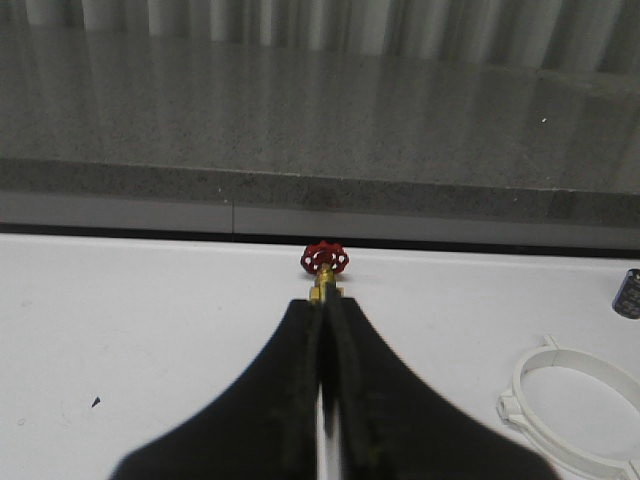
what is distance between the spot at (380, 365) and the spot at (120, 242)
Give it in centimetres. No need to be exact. 55 cm.
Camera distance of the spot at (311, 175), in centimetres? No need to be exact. 55 cm.
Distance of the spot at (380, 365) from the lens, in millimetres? 88 mm.
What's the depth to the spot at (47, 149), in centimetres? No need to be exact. 55 cm.
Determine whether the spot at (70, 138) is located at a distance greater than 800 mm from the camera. No.
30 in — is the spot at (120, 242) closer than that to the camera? Yes.
